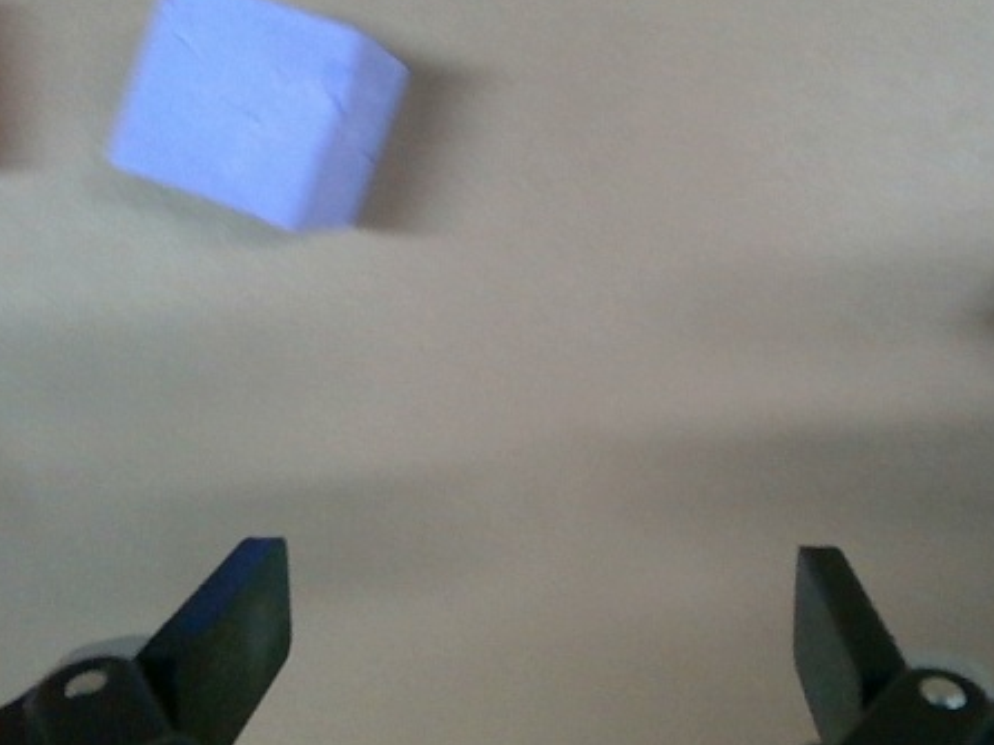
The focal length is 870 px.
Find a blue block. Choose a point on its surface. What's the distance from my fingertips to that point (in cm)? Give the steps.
Where the fingertips would meet: pixel (543, 590), depth: about 16.4 cm
Blue block: pixel (261, 103), depth: about 25.2 cm
Forward = object depth - fingertip depth = 25.2 - 16.4 = 8.8 cm
Right of the fingertips: about -8.8 cm
Down from the fingertips: about -10.9 cm
Total distance = sqrt(forward^2 + right^2 + down^2) = sqrt(8.8^2 + (-8.8)^2 + (-10.9)^2) = 16.5 cm
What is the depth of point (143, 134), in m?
0.252
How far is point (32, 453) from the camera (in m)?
0.315
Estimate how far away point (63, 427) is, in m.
0.314
